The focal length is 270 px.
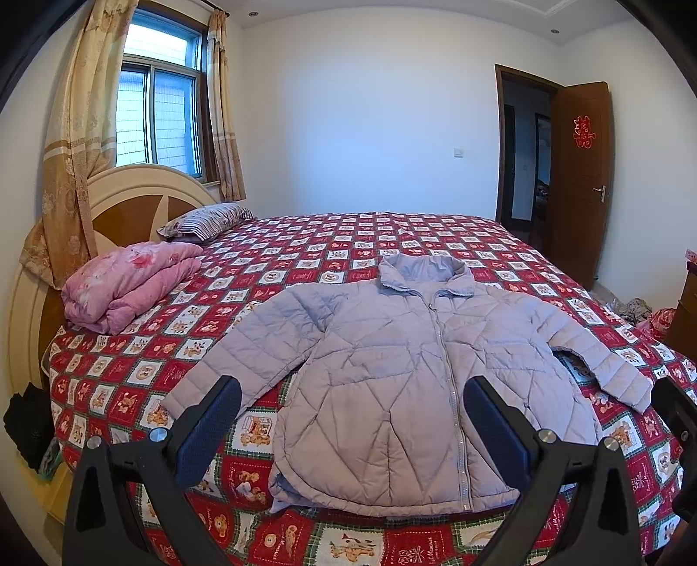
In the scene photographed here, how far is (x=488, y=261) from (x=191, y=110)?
2212 millimetres

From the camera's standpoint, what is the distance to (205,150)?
160.8cm

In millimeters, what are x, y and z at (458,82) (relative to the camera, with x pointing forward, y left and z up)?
(1682, -970, 1962)

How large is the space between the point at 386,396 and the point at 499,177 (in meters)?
2.595

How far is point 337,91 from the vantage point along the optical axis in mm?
1812

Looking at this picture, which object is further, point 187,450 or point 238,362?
point 238,362

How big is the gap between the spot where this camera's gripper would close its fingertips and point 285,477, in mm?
228

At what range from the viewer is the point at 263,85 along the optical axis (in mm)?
1745

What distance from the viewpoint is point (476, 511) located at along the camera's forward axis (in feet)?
0.715

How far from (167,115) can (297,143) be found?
1.177 meters

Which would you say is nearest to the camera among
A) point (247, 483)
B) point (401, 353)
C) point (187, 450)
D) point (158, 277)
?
point (187, 450)

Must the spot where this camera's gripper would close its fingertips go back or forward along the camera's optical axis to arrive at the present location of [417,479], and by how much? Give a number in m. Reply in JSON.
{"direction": "forward", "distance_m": 0.129}

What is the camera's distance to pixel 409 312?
0.557 meters

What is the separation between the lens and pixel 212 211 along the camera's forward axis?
1.345m

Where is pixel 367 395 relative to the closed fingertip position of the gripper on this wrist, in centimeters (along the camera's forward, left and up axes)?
(22.3, -2.3, -9.7)

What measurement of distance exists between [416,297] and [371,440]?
0.395 meters

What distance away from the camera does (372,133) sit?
201.3 centimetres

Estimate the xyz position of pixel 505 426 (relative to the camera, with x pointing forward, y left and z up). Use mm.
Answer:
(71, -52, -42)

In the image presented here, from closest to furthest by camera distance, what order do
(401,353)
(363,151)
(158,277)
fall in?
(401,353)
(158,277)
(363,151)

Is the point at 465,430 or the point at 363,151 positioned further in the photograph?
the point at 363,151

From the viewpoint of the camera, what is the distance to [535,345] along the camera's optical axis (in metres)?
0.387

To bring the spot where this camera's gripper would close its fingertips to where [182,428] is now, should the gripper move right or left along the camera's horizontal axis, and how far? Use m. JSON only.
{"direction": "left", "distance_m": 0.055}

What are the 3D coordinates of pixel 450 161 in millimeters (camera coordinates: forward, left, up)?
(2094, -911, 1262)

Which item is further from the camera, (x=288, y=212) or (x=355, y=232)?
(x=288, y=212)

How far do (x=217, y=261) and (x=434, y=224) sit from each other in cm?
108.6

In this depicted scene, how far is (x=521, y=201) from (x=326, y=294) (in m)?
4.357

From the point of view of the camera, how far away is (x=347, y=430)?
1.027 ft
